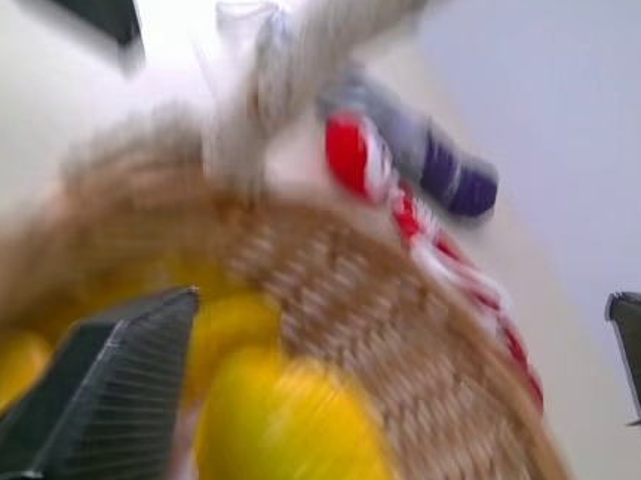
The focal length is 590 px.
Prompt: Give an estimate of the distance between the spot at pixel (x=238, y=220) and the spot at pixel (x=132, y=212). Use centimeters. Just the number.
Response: 3.8

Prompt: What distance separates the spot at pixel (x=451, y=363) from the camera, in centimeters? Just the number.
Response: 22.6

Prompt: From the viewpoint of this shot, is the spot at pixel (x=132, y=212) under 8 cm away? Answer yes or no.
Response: no

